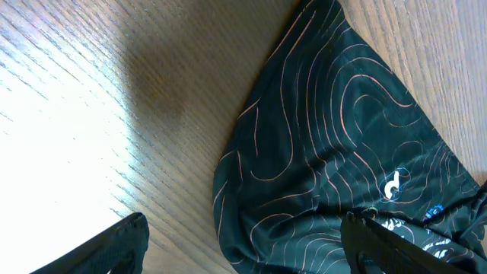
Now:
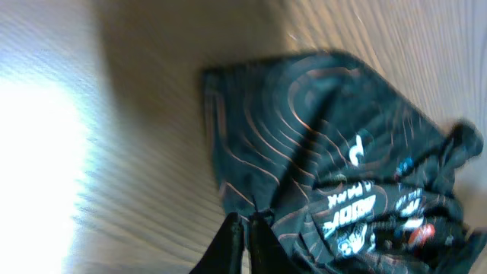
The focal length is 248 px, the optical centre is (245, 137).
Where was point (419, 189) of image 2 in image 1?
[447, 240]
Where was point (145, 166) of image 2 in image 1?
[199, 183]
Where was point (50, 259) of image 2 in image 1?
hidden
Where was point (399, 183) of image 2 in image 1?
[427, 229]
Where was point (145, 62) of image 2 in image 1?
[218, 91]
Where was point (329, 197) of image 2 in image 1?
hidden
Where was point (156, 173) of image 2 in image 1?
[207, 190]
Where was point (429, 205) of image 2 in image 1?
[455, 258]
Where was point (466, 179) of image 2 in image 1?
out of view
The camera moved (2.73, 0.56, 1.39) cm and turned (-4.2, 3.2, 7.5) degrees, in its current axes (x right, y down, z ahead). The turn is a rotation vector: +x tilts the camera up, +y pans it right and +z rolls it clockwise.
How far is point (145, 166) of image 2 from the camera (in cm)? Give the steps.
Same point in image 1: (199, 183)
Lens distortion: small
With the camera's turn undone = (199, 183) rotated by (4.2, -3.2, -7.5) degrees = (190, 171)
Parallax in x = 190 - 145 = 45 px
Pixels from centre = 190 - 245 = -55 px
Depth = (focal length * move right - pixels from centre * move ahead) / parallax = (248 * 2.73 - (-55) * 1.39) / 45 = (677.04 - (-76.45)) / 45 = 753.49 / 45 = 16.7 cm
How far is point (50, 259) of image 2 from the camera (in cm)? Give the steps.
Same point in image 1: hidden, so can't triangulate
Estimated depth ~ 15.3 cm
